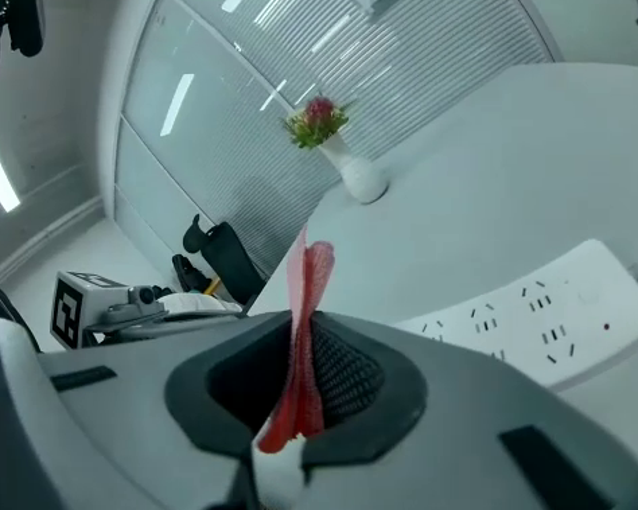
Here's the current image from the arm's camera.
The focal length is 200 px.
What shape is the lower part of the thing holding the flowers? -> Rounded, like a bulb
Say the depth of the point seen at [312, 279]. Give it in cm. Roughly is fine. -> Close to 11 centimetres.
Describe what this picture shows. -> A tilted view from a gripper shows something thin and red between its dark jaws, with a white table holding a power strip and a vase of flowers, and a chair and glass partition behind.
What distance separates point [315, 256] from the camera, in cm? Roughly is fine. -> Roughly 11 centimetres.
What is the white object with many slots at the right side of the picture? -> It is a white power strip with several outlets.
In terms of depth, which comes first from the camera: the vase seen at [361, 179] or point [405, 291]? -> Point [405, 291] is in front.
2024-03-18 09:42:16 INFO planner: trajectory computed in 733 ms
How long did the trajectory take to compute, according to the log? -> The trajectory took 733 ms to compute.
